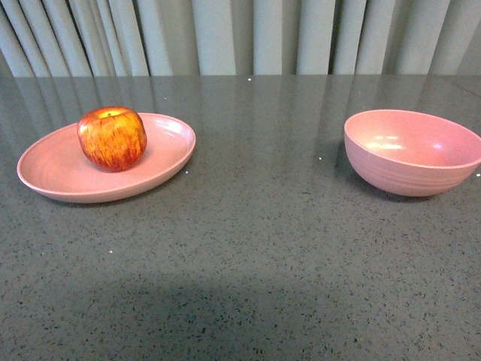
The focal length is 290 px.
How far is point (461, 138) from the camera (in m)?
0.326
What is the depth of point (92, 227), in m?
0.275
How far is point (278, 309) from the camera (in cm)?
20.7
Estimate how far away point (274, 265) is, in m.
0.238
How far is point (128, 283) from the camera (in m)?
0.225
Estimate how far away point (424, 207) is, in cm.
29.7
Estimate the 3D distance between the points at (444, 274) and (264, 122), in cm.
32.3
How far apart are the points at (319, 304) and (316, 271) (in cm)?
2.9
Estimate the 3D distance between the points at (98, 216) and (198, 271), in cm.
12.4
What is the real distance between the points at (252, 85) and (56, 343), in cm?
59.0
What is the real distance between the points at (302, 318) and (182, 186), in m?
0.188
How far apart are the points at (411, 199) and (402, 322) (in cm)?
14.6
